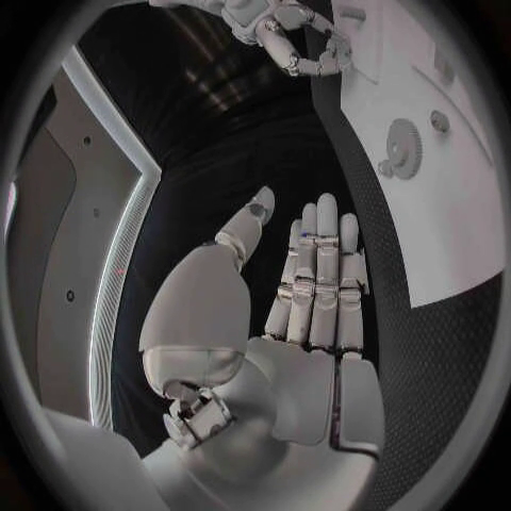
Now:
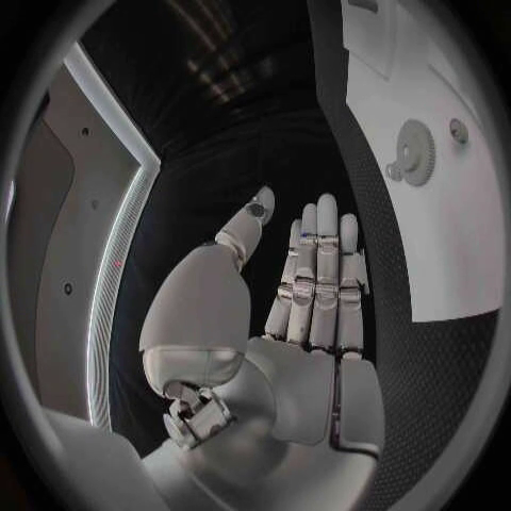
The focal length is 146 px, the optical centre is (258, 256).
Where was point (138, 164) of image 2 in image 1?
[139, 173]
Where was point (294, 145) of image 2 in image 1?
[292, 150]
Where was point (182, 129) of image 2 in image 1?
[182, 138]
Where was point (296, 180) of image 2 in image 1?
[295, 184]
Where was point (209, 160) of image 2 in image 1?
[209, 168]
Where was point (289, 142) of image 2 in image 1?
[286, 147]
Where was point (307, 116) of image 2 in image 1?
[303, 122]
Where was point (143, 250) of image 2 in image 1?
[145, 258]
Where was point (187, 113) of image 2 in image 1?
[187, 122]
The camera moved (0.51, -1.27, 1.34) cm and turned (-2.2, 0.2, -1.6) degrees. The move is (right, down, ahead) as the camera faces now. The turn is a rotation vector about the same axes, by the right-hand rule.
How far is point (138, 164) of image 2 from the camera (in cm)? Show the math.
In image 1: (139, 173)
Lens distortion: too large to triangulate
Depth ≈ 117.5 cm
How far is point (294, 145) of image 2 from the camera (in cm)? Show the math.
In image 1: (292, 150)
Lens distortion: too large to triangulate
Depth ≈ 73.0 cm
